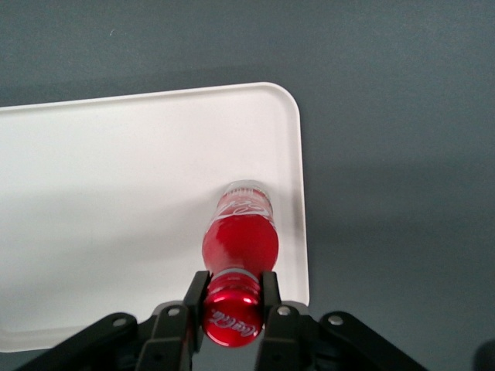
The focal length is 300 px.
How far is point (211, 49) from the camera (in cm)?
28.1
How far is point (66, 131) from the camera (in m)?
0.293
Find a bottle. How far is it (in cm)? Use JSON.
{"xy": [241, 239], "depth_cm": 17.4}
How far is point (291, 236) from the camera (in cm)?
32.7
